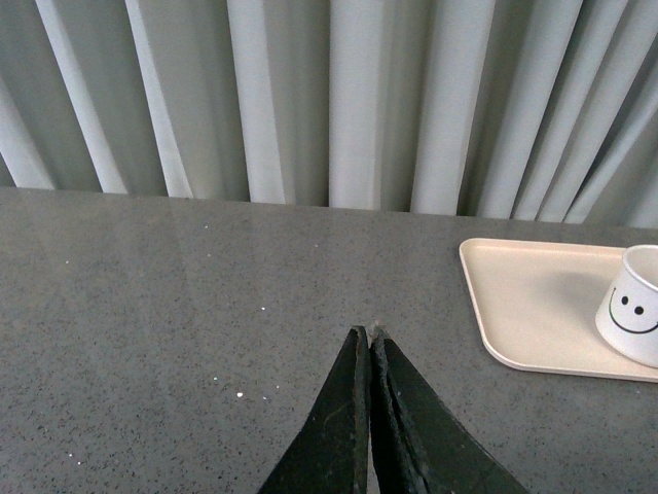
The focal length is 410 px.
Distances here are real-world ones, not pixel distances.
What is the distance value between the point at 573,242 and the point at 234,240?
1.549 ft

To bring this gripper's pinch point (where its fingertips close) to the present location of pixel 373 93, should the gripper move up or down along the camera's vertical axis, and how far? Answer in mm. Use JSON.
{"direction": "up", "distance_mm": 227}

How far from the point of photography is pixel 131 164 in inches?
25.87

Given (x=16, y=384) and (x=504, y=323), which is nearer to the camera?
(x=16, y=384)

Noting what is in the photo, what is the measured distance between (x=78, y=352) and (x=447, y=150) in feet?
1.65

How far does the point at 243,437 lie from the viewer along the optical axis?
1.043 ft

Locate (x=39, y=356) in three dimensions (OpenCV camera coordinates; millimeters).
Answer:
(-274, 98, 386)

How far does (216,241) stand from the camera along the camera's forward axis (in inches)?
22.12

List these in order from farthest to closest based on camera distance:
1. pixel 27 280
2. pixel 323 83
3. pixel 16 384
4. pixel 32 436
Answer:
pixel 323 83 → pixel 27 280 → pixel 16 384 → pixel 32 436

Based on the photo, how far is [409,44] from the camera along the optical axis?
521mm

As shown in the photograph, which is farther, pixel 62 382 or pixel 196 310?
pixel 196 310

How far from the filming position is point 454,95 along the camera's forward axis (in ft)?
1.72

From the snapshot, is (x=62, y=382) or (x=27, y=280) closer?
(x=62, y=382)

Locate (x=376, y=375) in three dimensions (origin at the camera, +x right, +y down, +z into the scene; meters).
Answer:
(0.010, 0.024, 0.082)

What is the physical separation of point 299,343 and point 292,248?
0.17 meters

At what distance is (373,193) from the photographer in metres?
0.62

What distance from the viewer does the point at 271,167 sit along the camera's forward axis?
23.78 inches

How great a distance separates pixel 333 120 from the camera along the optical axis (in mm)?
566

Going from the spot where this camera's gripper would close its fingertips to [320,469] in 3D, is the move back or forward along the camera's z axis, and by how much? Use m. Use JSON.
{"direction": "back", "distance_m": 0.044}

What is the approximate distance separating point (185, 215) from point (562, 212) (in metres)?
0.56

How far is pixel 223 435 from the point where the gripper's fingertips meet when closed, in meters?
0.27

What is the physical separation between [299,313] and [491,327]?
0.20 m

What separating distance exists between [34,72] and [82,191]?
18.7 centimetres

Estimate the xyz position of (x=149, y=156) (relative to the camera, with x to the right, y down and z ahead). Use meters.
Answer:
(-0.286, -0.154, 0.656)

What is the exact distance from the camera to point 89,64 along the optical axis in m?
0.55

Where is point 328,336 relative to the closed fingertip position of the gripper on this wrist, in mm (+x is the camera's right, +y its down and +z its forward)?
(-8, 62, 310)

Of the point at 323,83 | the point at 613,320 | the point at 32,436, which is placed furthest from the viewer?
the point at 323,83
